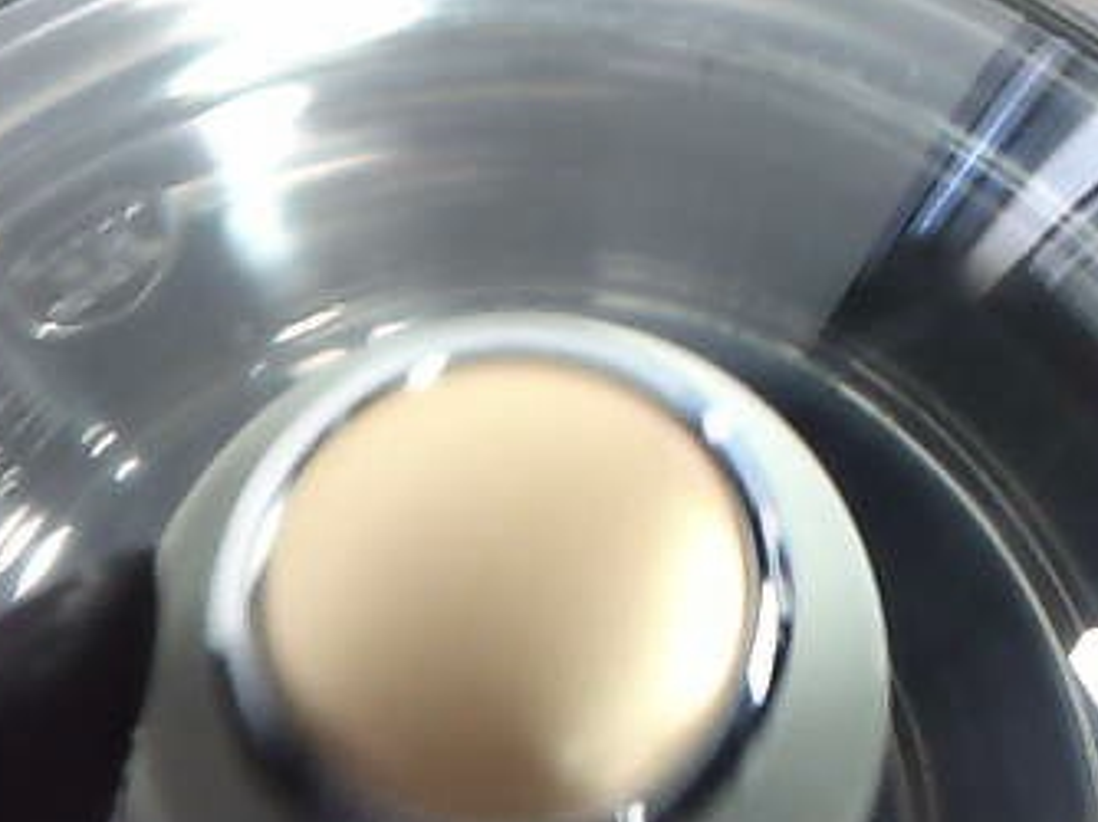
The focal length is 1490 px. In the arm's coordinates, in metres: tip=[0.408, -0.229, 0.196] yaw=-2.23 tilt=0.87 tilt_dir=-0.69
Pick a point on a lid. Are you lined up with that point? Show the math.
Lid: pixel (688, 221)
Where the gripper would land if it went straight down: (658, 589)
Gap right in the picture ≈ 0.007 m
Gap up in the picture ≈ 0.084 m
Picture right, in the arm's axes = (cos(yaw), sin(yaw)) = (cos(-2.23), sin(-2.23)) = (-0.612, -0.790)
Picture up, in the arm's axes = (-sin(yaw), cos(yaw)) = (0.790, -0.612)
Move = gap right × picture right + gap up × picture up = 0.007 × (-0.612, -0.790) + 0.084 × (0.790, -0.612) = (0.062, -0.057) m
Goal = tip + move = (0.408, -0.229) + (0.062, -0.057) = (0.470, -0.286) m
Distance to move = √(0.062² + (-0.057)²) = 0.084 m
Lined up (within 0.02 m)? 0.084 ≥ 0.02, so no
